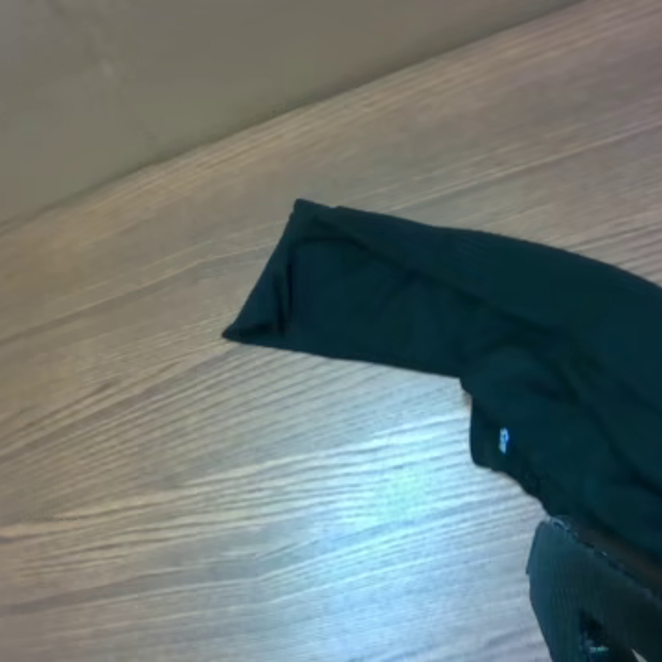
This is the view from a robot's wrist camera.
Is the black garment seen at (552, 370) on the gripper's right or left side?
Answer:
Right, judging by the image.
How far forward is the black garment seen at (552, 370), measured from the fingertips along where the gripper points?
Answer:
The black garment seen at (552, 370): 32.6 cm.
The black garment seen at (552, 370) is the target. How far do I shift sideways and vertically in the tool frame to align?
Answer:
Go 22.7 cm to the right and 14.5 cm down.
